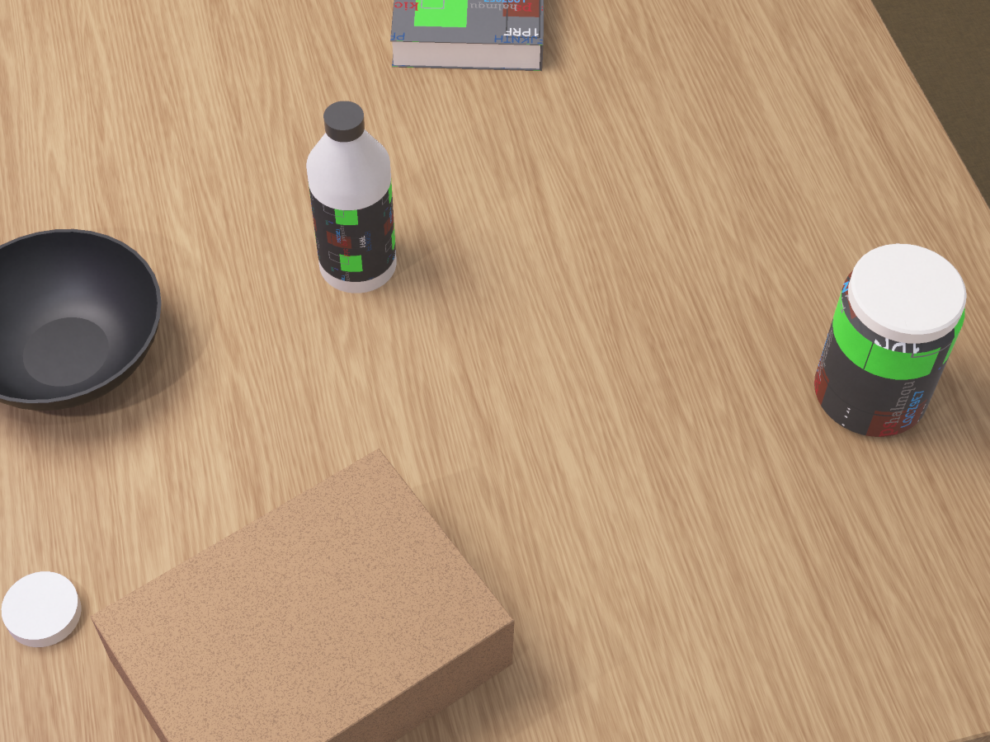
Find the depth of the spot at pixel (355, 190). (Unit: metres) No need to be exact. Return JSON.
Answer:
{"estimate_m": 1.2}
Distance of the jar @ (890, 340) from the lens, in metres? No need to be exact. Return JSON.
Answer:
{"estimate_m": 1.1}
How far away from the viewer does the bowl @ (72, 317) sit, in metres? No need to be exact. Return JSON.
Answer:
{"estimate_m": 1.3}
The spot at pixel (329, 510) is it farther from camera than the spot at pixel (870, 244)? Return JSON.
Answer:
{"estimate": false}
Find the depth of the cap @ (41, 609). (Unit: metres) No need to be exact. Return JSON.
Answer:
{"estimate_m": 1.1}
